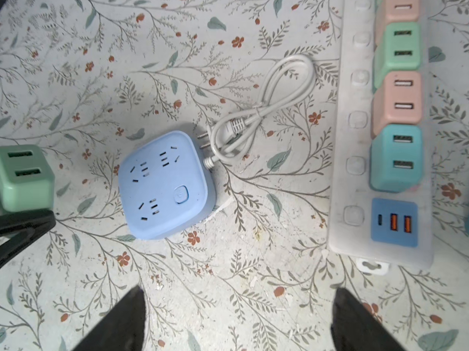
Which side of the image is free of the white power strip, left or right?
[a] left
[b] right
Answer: [a]
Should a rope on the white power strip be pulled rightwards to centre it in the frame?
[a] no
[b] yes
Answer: [a]
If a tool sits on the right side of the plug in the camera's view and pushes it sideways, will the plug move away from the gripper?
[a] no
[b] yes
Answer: [b]
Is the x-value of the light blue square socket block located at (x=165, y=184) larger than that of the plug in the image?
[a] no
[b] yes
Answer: [b]
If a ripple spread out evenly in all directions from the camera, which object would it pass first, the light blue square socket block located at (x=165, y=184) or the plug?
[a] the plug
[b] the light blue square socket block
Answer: [a]
